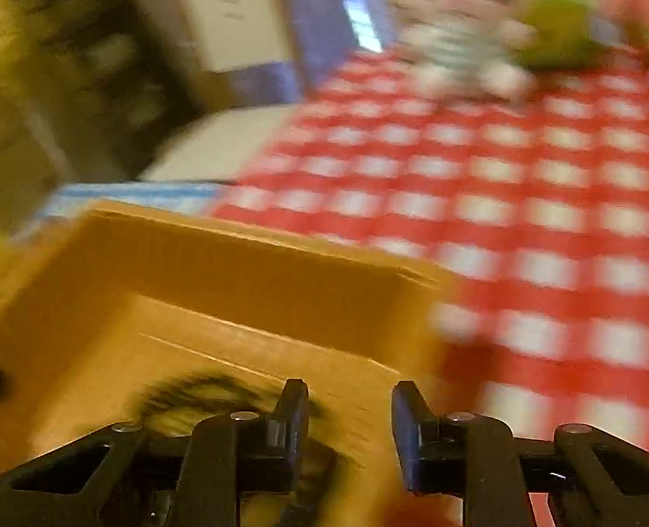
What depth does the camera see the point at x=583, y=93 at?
Approximately 18.5 in.
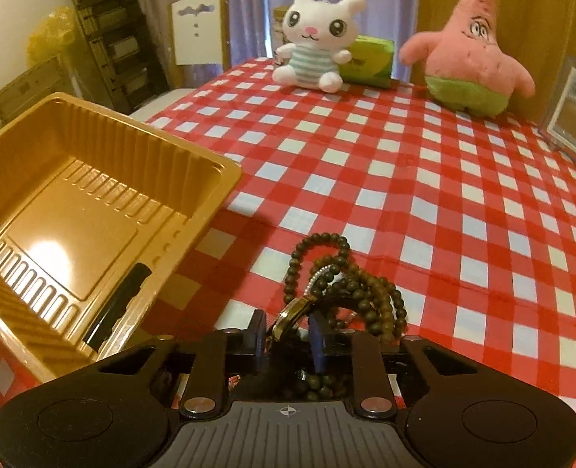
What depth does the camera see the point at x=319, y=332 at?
Approximately 3.9 in.
